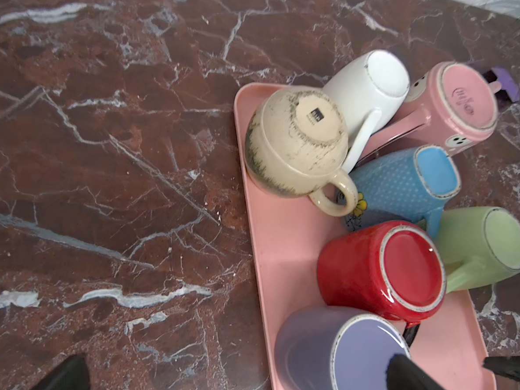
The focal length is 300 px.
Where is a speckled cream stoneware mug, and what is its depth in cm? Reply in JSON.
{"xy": [296, 137], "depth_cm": 25.7}
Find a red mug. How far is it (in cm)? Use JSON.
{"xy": [381, 269], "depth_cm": 24.7}
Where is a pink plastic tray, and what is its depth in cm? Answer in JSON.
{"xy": [293, 230], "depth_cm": 32.9}
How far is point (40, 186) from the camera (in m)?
0.271
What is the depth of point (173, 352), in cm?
26.4
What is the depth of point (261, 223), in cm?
32.1
